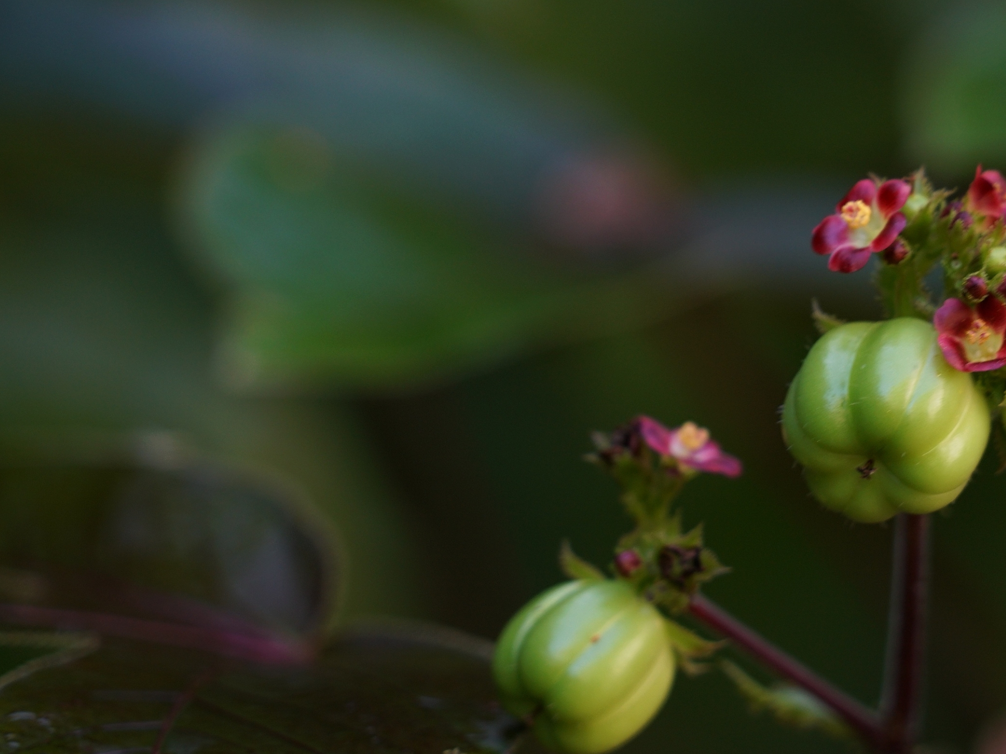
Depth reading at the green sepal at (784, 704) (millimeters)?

Around 118mm

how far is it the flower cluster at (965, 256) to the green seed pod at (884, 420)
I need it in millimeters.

Around 13mm

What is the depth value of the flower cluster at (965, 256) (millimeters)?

Around 110mm

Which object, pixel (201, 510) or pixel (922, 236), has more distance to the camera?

Pixel (201, 510)

